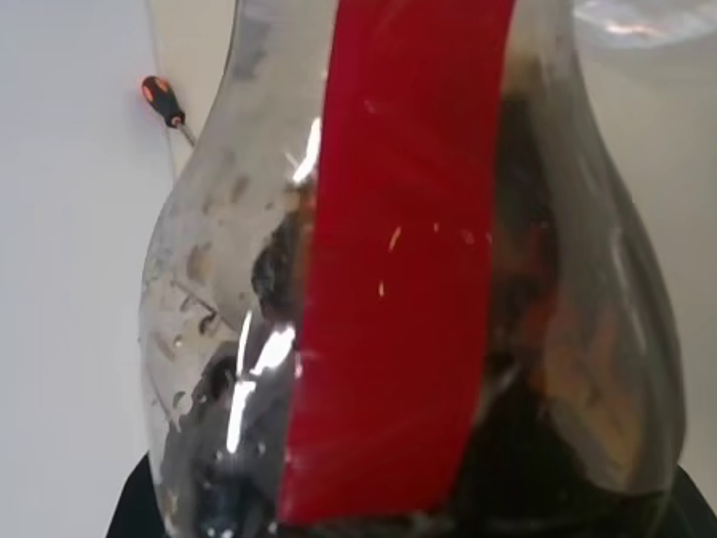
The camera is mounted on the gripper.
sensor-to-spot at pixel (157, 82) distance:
25.6 inches
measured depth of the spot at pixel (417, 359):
3.3 inches
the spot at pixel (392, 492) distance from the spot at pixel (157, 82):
25.9 inches
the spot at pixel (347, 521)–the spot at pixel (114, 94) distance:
25.4 inches
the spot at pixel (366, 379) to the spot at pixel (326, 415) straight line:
0.3 inches
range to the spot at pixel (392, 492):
2.6 inches
